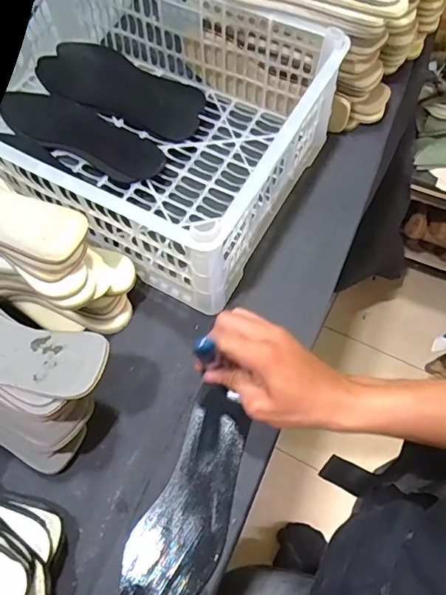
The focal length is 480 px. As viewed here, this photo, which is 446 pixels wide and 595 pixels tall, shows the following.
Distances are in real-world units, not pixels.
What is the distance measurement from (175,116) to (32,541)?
0.523m

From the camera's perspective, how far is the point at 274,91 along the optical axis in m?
0.621

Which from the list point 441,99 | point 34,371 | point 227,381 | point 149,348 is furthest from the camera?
point 441,99

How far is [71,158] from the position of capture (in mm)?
618

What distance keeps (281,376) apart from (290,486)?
946 mm

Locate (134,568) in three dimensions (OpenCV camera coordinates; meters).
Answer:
(-0.079, 0.240, 0.421)

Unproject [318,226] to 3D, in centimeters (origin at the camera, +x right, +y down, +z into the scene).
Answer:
(11.5, -8.6, 57.5)

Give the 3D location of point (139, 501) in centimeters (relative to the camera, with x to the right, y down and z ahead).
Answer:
(-7.9, 19.2, 44.8)

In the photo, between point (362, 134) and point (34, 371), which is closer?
point (34, 371)

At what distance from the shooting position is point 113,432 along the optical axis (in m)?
0.475

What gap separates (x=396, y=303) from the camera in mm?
1450

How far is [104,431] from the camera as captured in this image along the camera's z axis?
1.550 feet

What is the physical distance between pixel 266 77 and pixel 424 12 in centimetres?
24.5

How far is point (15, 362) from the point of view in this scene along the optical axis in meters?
0.394

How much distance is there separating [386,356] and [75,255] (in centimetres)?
116.4

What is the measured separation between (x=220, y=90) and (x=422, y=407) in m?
0.498

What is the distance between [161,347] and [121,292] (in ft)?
0.241

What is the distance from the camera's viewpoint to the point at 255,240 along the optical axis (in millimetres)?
561

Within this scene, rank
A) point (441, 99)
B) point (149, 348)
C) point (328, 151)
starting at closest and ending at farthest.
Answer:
point (149, 348)
point (328, 151)
point (441, 99)

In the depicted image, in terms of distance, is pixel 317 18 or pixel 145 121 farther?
pixel 145 121

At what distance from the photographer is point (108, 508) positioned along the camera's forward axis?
1.465 ft

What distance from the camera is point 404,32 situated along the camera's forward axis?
61.3 centimetres

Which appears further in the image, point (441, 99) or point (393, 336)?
point (393, 336)
